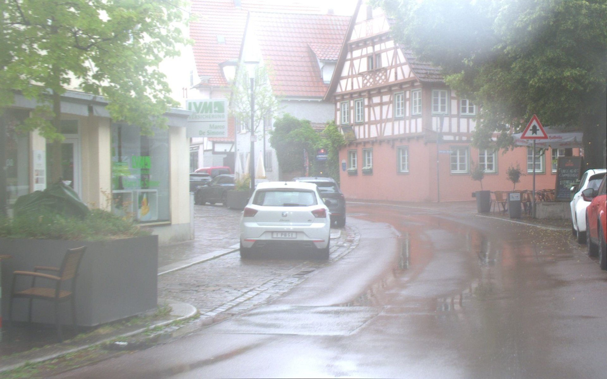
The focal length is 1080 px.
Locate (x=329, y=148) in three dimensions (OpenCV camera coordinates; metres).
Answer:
(1.51, -2.00, 58.96)

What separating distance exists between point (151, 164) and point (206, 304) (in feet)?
31.6

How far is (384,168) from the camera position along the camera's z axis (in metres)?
53.1

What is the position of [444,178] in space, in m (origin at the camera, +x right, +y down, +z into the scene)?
(6.42, -0.32, 48.75)

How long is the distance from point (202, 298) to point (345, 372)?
5.79 m

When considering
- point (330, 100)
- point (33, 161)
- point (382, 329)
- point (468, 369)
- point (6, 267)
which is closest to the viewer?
point (468, 369)

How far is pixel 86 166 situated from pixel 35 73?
10.4m

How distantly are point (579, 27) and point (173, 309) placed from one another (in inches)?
639

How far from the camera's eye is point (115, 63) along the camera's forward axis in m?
12.1

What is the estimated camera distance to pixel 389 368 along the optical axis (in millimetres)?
8631

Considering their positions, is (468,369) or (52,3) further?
(52,3)

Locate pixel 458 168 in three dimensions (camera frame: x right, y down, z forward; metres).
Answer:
(7.10, -0.77, 48.99)

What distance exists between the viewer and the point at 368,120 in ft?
178

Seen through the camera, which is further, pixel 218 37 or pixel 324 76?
pixel 218 37

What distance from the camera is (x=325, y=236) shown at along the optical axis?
20.0 metres

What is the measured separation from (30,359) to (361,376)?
314 centimetres

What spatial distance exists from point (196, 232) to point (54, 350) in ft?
49.3

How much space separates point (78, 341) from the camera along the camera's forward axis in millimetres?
10200

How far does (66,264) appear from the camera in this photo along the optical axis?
10.6 m

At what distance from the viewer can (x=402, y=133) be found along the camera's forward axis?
168ft

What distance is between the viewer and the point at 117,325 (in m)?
10.9

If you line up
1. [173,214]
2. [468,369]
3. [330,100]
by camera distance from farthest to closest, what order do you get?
[330,100], [173,214], [468,369]

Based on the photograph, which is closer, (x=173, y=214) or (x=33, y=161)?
(x=33, y=161)
